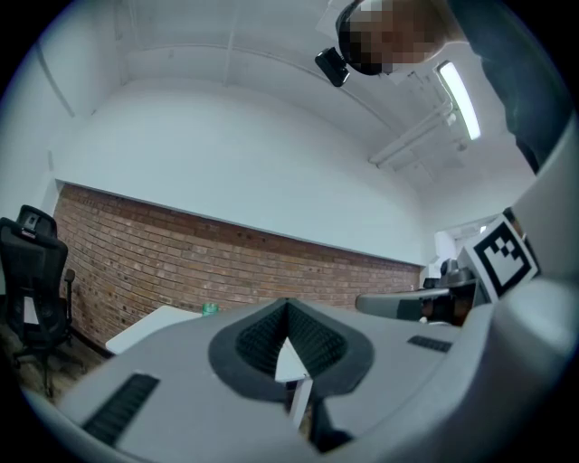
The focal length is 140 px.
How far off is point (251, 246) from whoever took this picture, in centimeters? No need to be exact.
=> Depth: 103 cm.
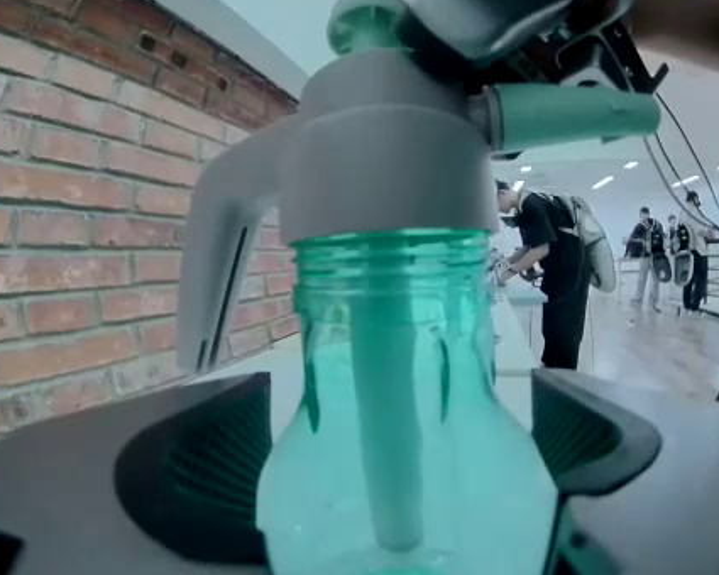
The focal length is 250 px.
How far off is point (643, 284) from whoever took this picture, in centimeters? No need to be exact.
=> Depth: 261 cm.
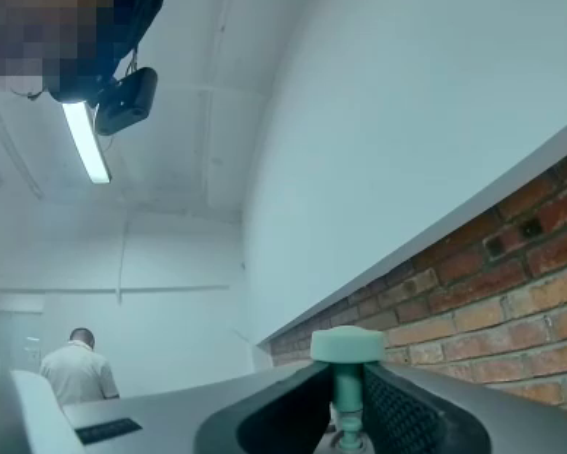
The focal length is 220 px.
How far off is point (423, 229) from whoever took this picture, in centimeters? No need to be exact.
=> Depth: 31 cm.
